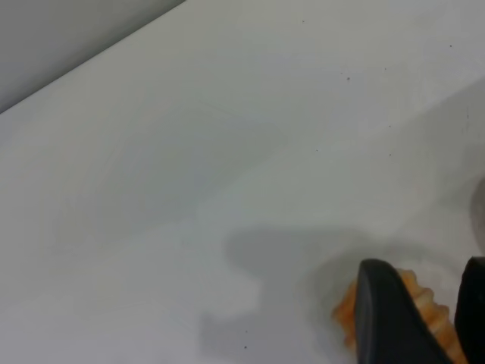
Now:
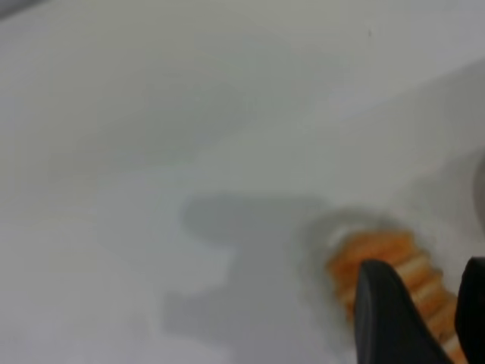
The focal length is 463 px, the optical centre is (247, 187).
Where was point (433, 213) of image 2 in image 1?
[434, 247]
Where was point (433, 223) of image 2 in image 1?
[436, 257]
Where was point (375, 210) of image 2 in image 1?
[376, 250]
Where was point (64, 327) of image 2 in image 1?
out of view
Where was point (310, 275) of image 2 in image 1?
[320, 322]
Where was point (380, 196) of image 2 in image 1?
[379, 236]
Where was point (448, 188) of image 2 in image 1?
[445, 221]
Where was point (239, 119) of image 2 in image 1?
[235, 177]
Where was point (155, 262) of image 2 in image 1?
[170, 324]
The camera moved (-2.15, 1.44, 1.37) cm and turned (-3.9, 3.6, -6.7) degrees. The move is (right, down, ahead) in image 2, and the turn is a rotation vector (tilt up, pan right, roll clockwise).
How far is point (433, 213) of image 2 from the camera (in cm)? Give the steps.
Same point in image 1: (434, 247)
Lens distortion: small
With the camera's turn undone = (434, 247) rotated by (3.9, -3.6, 6.7) degrees = (394, 233)
Parallax in x = 394 - 433 = -39 px
Pixels from centre = 394 - 247 = 147 px
Depth = (focal length * move right - pixels from centre * move ahead) / parallax = (463 * (-2.15) - 147 * 1.37) / (-39) = (-995.45 - 201.39) / (-39) = -1196.84 / (-39) = 30.7 cm
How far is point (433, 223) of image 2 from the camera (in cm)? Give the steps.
Same point in image 1: (436, 257)
Lens distortion: small
With the camera's turn undone = (436, 257) rotated by (3.9, -3.6, 6.7) degrees = (394, 243)
Parallax in x = 394 - 433 = -39 px
Pixels from centre = 394 - 247 = 147 px
Depth = (focal length * move right - pixels from centre * move ahead) / parallax = (463 * (-2.15) - 147 * 1.37) / (-39) = (-995.45 - 201.39) / (-39) = -1196.84 / (-39) = 30.7 cm
